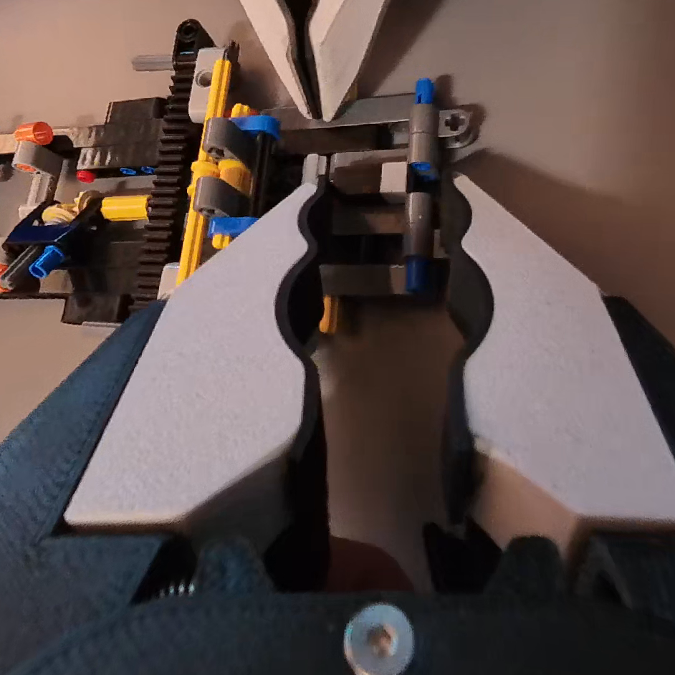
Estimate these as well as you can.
farther from lens, pixel 31,372 or the gray-and-blue pins @ 423,187 - Pixel 31,372.
farthest of pixel 44,85 and pixel 475,124 - Pixel 44,85.
range pixel 44,85 to the gray-and-blue pins @ 423,187 - 0.160 m.
depth to pixel 340,84 - 0.142 m.
viewer distance to pixel 88,413 - 0.080 m.
pixel 660,213 z distance from camera - 0.129 m.
